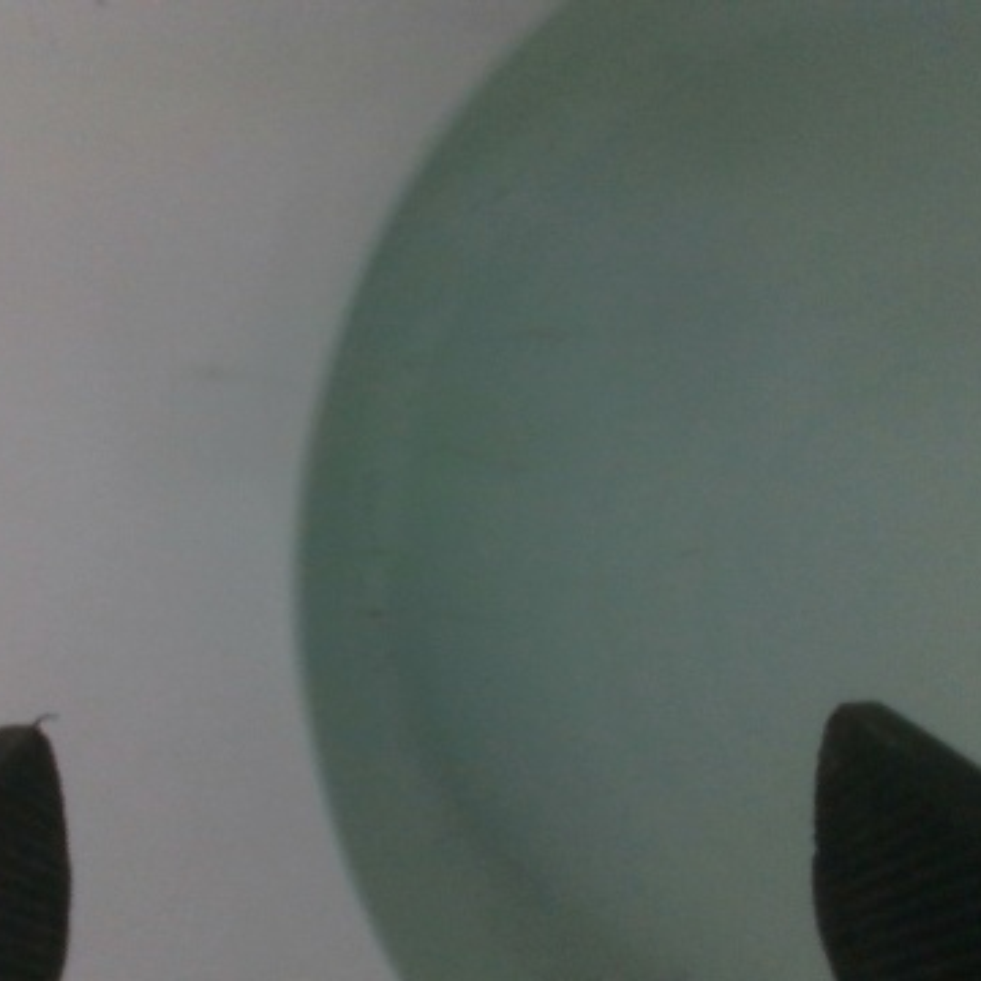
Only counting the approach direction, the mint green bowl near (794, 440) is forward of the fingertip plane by 2.5 in.
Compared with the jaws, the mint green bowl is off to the right.
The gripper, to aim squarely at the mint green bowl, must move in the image up.
